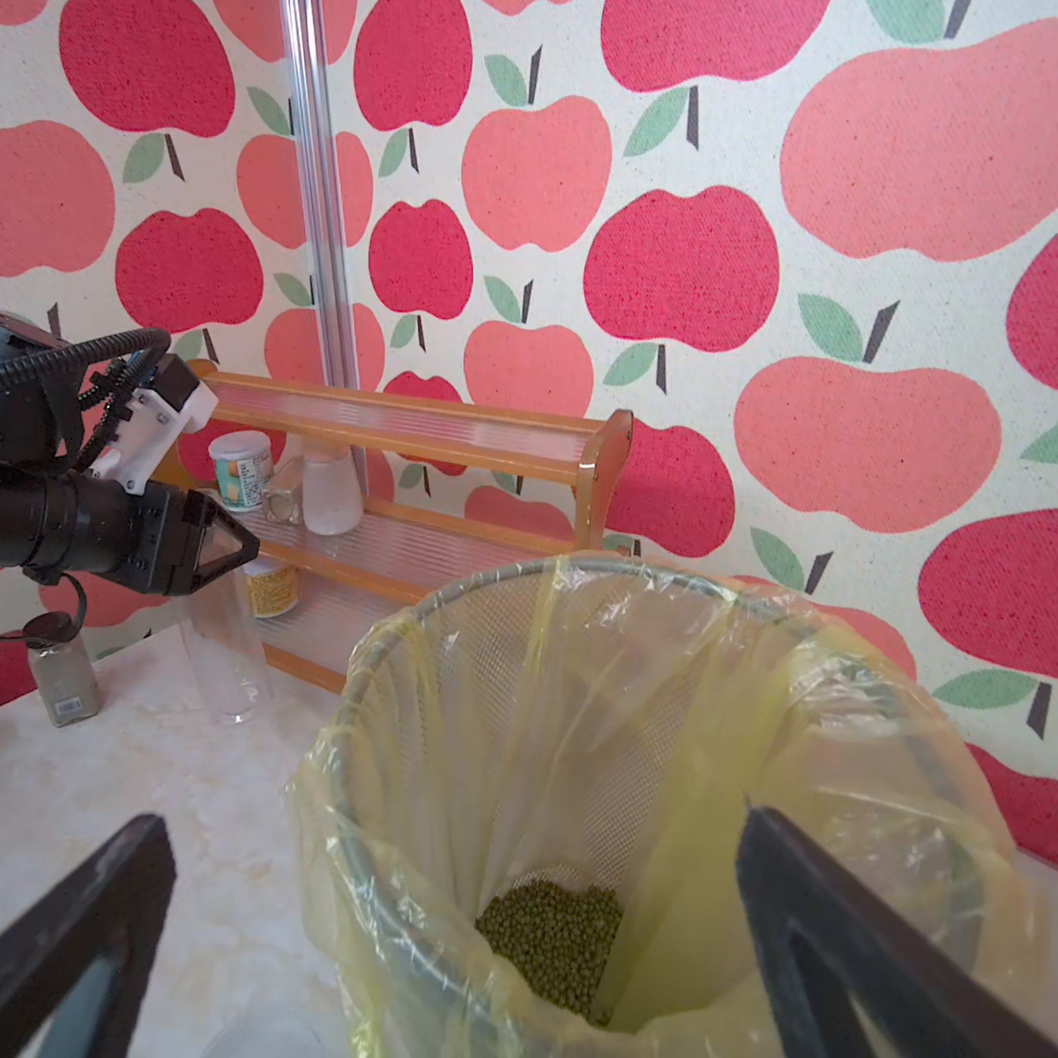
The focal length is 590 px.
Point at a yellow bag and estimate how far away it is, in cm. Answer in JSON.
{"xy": [576, 714], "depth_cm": 35.1}
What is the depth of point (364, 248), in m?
0.819
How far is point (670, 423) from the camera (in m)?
0.606
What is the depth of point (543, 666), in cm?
34.6
